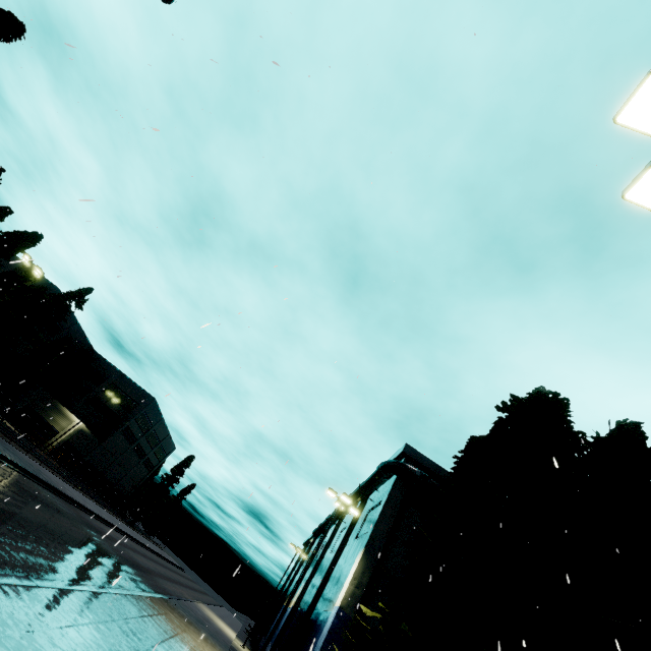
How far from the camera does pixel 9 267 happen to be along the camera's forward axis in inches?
1959

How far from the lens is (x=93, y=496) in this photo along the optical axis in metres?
41.2

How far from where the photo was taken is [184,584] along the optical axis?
45281 millimetres

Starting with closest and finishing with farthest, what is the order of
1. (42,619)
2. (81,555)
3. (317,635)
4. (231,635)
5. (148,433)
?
1. (42,619)
2. (81,555)
3. (317,635)
4. (231,635)
5. (148,433)

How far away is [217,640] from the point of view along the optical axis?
2238cm

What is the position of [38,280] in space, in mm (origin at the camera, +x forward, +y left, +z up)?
(46156, 40747, 6419)

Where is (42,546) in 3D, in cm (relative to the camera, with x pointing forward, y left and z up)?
(1163, 1012, -791)

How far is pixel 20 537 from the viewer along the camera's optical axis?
10.7m

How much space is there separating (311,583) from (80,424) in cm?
3671

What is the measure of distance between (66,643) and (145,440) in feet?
215

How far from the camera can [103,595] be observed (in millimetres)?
11039

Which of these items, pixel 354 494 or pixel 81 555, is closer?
pixel 81 555

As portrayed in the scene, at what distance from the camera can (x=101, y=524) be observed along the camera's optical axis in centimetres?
3009

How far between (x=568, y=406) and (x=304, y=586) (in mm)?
33842

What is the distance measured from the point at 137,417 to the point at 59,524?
4430cm

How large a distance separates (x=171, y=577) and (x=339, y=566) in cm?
2587

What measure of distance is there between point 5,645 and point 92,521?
94.4 ft

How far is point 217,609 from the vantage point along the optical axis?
154ft

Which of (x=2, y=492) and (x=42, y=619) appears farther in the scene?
(x=2, y=492)

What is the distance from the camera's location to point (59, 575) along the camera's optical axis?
10.6m

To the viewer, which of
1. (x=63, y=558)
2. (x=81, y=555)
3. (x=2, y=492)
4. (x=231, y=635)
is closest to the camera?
(x=63, y=558)

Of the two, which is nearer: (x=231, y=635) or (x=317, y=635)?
(x=317, y=635)

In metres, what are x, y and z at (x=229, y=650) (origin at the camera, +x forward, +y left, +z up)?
(24.64, 7.28, -24.60)
